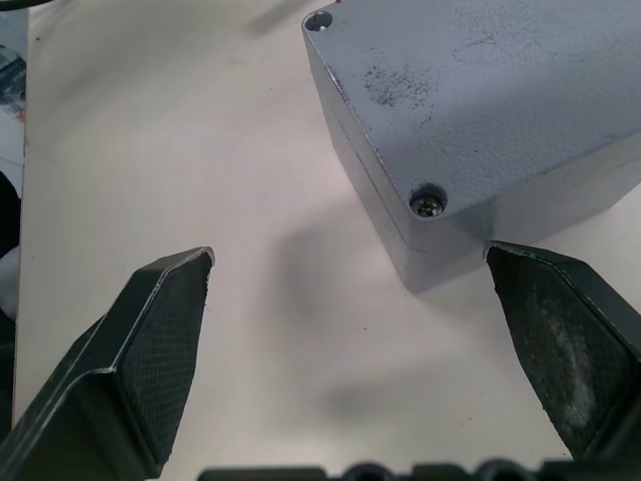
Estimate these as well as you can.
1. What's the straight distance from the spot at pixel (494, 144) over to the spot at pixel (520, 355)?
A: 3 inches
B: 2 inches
B
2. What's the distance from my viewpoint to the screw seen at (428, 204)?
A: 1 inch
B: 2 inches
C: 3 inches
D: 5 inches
C
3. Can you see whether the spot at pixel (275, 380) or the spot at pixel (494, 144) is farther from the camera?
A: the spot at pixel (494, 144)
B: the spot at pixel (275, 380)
B
